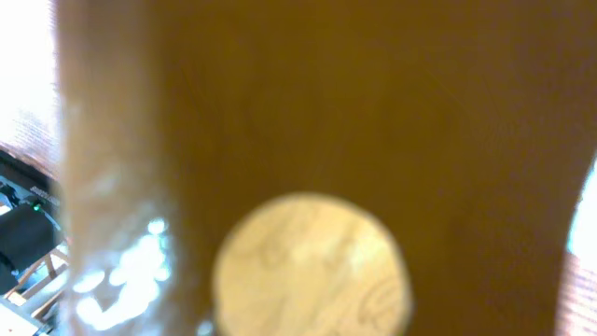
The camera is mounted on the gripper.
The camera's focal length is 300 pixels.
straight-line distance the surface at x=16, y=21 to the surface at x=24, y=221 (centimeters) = 20.7
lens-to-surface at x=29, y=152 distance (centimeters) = 35.9
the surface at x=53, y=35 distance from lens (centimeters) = 23.9
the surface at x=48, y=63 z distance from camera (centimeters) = 26.1
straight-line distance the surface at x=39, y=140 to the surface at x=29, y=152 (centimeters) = 4.1
